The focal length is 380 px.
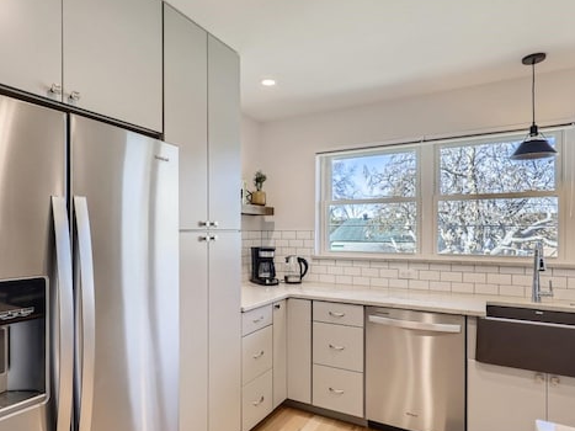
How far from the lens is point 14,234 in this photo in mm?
1041

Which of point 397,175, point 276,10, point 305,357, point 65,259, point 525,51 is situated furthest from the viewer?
point 397,175

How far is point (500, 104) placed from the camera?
2.72 meters

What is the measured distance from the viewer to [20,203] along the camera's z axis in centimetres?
106

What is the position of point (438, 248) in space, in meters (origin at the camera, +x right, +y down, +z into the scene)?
(1.20, 0.26, 2.98)

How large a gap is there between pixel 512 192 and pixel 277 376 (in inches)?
85.2

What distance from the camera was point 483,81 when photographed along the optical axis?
8.99 ft

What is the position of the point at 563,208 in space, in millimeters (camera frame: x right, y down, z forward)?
(1884, -43, 2581)

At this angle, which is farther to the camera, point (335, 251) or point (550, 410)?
point (335, 251)

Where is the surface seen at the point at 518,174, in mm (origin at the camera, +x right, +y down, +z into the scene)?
(1684, -297, 2753)

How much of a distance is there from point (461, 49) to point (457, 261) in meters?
1.48

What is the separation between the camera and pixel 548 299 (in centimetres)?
247

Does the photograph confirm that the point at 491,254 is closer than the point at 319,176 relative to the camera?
Yes

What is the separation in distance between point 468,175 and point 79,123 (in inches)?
105

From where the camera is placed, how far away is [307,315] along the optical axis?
2.69 meters

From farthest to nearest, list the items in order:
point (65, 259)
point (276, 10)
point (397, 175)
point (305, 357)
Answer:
point (397, 175) → point (305, 357) → point (276, 10) → point (65, 259)

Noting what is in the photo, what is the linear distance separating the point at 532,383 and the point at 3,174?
8.41 ft

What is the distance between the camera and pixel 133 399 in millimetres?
1408

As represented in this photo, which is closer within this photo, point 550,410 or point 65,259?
point 65,259

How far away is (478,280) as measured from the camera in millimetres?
2777

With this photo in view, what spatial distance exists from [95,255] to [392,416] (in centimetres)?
210

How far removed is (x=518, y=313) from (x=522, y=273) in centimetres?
37

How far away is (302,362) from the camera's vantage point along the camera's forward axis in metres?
2.70
